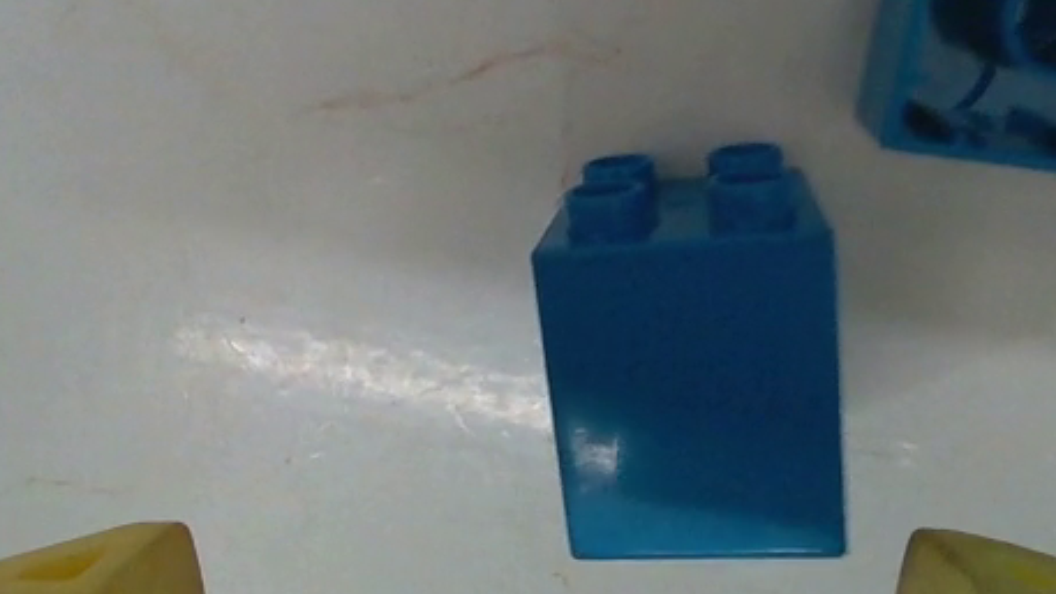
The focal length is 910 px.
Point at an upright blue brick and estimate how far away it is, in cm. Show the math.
Position in the image: (689, 382)
Opposite edges: (547, 359), (838, 348)
Apparent size = √((838 − 547)² + (359 − 348)²) = 291 px
Physical size ≈ 3.1 cm
Depth = focal length × physical size / apparent size = 910 × 3.1 / 291 = 9.7 cm
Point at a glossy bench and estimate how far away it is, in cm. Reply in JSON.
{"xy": [151, 40], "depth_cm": 13.1}
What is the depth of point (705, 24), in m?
0.117
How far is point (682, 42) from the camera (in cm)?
11.8
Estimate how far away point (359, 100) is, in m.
0.128
